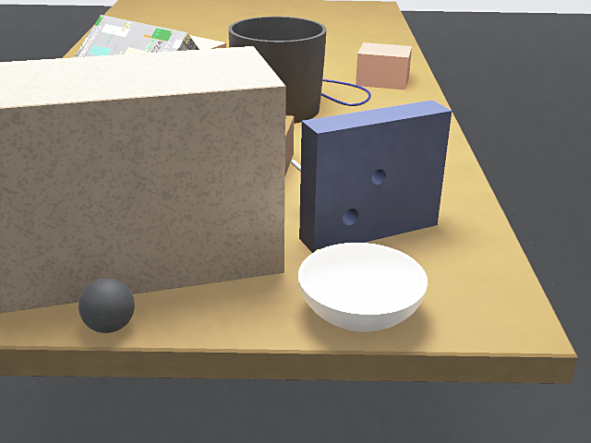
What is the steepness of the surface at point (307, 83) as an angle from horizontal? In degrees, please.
87°
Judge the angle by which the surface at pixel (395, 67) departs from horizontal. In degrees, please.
90°
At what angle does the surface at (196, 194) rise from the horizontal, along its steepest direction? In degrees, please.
90°
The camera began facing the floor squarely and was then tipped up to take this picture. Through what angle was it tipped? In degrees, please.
61°
